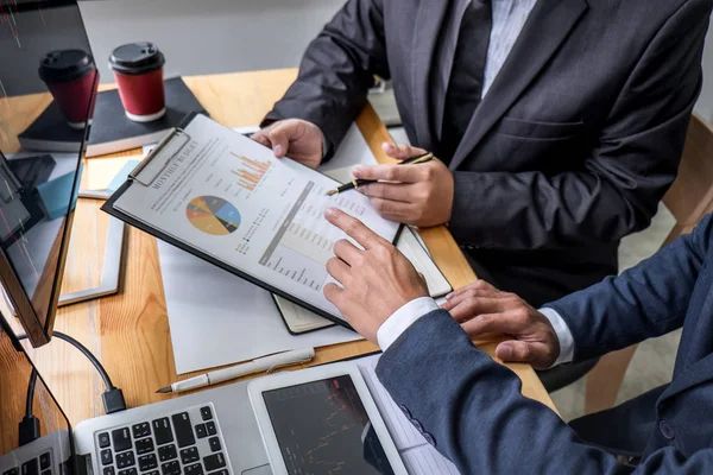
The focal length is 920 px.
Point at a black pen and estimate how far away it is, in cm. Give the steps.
Location: (374, 181)
Endpoints: (327, 195), (433, 154)
Apparent size = √((433 − 327)² + (195 − 154)²) = 114 px
Actual size ≈ 12.7 cm
Depth = focal length × actual size ÷ apparent size = 920 × 12.7 ÷ 114 = 102.5 cm
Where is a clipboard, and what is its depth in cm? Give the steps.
Location: (149, 179)
Endpoints: (137, 165), (353, 329)
Apparent size = √((353 − 137)² + (329 − 165)²) = 271 px
Actual size ≈ 26.6 cm
Depth = focal length × actual size ÷ apparent size = 920 × 26.6 ÷ 271 = 90.3 cm
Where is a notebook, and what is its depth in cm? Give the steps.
Location: (403, 245)
Endpoints: (282, 316), (422, 245)
Apparent size = √((422 − 282)² + (316 − 245)²) = 157 px
Actual size ≈ 15.7 cm
Depth = focal length × actual size ÷ apparent size = 920 × 15.7 ÷ 157 = 92.0 cm
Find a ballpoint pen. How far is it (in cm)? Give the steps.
Location: (243, 369)
Endpoints: (157, 392), (314, 352)
Apparent size = √((314 − 157)² + (392 − 352)²) = 162 px
Actual size ≈ 14.4 cm
Depth = focal length × actual size ÷ apparent size = 920 × 14.4 ÷ 162 = 81.8 cm
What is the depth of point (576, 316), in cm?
92.4
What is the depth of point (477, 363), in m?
0.754
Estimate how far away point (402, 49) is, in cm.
113.1
